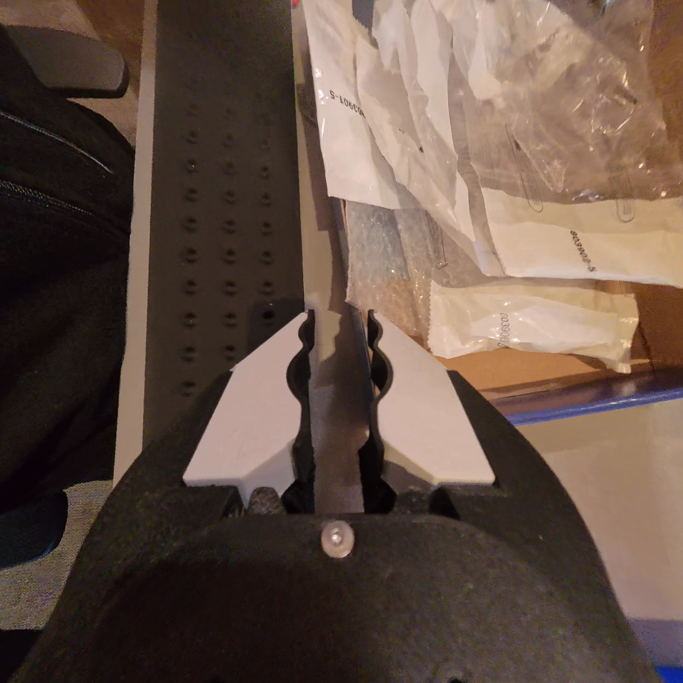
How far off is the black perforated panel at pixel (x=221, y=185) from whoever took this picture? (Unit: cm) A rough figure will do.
Around 20 cm.

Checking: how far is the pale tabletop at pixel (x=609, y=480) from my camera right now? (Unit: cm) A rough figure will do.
Around 20 cm.

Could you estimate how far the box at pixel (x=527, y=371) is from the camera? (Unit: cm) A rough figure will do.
Around 21 cm.

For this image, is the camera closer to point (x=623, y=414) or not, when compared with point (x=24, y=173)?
No.

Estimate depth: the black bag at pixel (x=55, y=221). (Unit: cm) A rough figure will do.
Around 18 cm.

